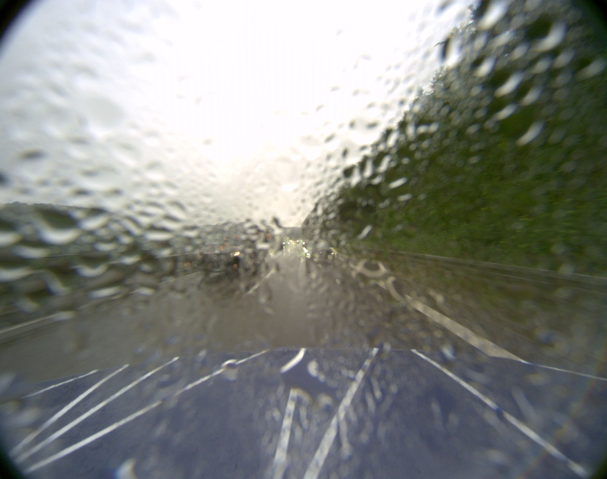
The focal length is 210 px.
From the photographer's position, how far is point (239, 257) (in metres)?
9.28

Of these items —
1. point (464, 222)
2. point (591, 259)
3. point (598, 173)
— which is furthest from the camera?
point (464, 222)

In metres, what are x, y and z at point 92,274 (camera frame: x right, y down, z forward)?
(-7.04, 1.10, 7.06)

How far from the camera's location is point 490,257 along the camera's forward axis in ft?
22.9

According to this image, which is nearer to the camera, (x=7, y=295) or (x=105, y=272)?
(x=7, y=295)

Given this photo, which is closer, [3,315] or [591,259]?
[591,259]

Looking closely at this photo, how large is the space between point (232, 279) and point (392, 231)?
1576 centimetres

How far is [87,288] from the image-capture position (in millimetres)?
6905

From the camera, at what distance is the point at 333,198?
77.6m

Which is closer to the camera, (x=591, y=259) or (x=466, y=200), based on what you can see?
(x=591, y=259)

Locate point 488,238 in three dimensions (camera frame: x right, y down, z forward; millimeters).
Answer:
(6863, -116, 7973)

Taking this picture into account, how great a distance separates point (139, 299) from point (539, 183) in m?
13.8

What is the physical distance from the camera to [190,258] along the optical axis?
513 inches

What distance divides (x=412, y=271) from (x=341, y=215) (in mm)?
56015

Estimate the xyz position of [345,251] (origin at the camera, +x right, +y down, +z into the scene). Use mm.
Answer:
(3535, 817, 18667)

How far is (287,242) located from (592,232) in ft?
184

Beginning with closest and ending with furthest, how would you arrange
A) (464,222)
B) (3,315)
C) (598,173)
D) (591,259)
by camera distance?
(591,259)
(3,315)
(598,173)
(464,222)

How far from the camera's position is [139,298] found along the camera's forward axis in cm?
652

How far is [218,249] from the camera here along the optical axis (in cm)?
924

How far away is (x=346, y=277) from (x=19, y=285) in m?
9.48

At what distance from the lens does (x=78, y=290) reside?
21.8 ft

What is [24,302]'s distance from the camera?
539 centimetres

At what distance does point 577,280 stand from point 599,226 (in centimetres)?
191
